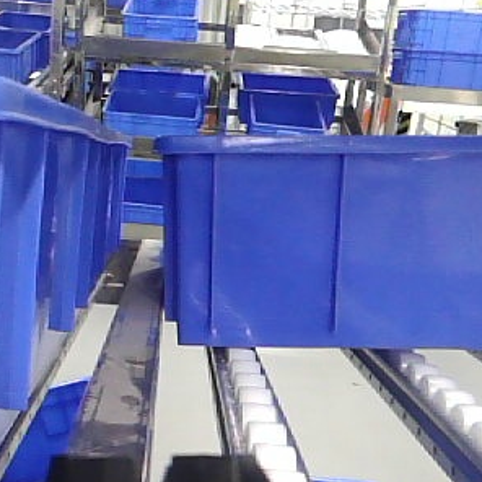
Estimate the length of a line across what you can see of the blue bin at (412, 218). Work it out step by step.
Real size ≈ 16.4 cm
Edge pixels: (410, 346), (414, 137)
Apparent size = √((414 − 410)² + (346 − 137)²) = 209 px
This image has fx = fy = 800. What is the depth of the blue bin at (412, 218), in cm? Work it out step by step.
Depth = focal length × real size / apparent size = 800 × 16.4 / 209 = 62.8 cm
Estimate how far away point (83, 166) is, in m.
0.56
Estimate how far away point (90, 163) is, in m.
0.63
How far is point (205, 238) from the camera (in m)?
0.62
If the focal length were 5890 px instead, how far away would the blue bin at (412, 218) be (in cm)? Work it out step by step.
Depth = focal length × real size / apparent size = 5890 × 16.4 / 209 = 462.2 cm
